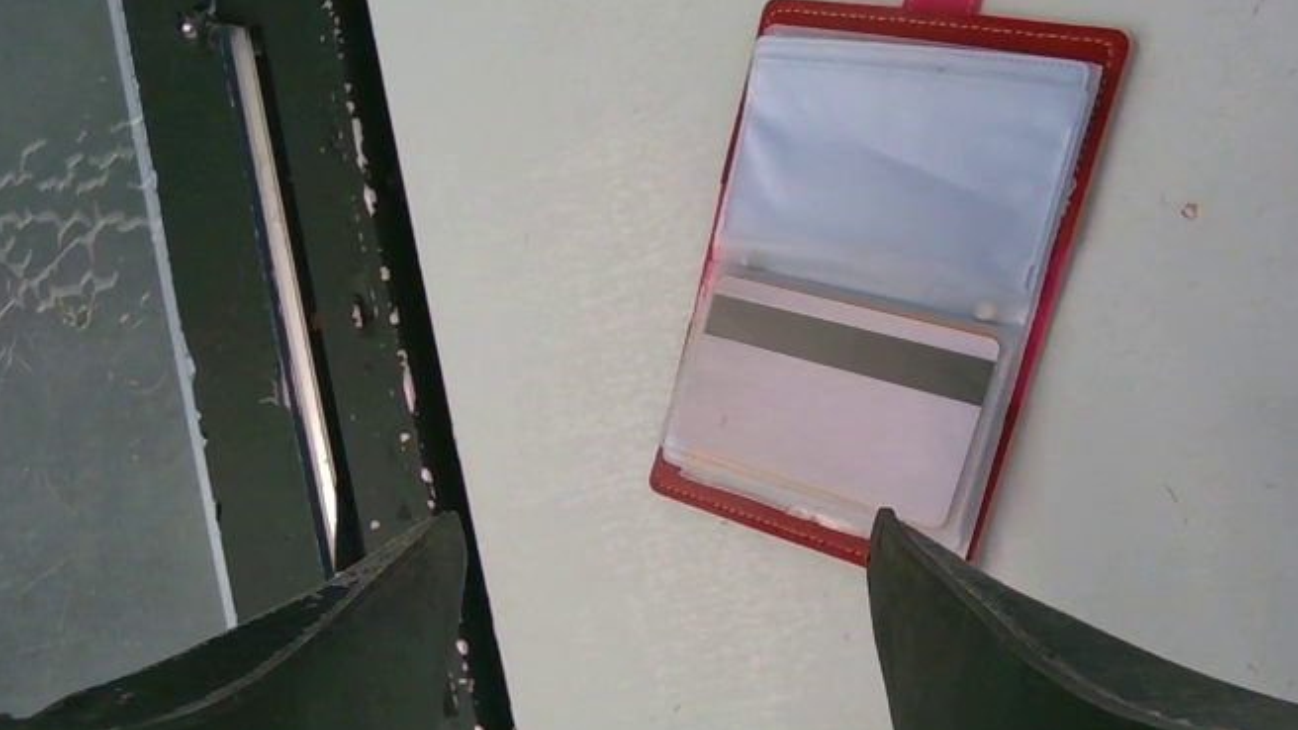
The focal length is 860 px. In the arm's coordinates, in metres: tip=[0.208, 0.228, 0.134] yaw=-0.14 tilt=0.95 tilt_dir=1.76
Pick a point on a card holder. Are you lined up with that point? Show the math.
Card holder: at (919, 131)
Where the gripper would land, going straight down: (823, 489)
Gap right in the image ≈ 0.027 m
Gap up in the image ≈ 0.101 m
Image right, in the arm's axes = (cos(yaw), sin(yaw)) = (cos(-0.14), sin(-0.14)) = (0.990, -0.140)
Image up, in the arm's axes = (-sin(yaw), cos(yaw)) = (0.140, 0.990)
Move = gap right · image right + gap up · image up = 0.027 · (0.990, -0.140) + 0.101 · (0.140, 0.990) = (0.041, 0.096) m
Goal = tip + move = (0.208, 0.228) + (0.041, 0.096) = (0.249, 0.324) m
Length of the move = √(0.041² + 0.096²) = 0.104 m
Lined up (within 0.02 m)? 0.104 ≥ 0.02, so no
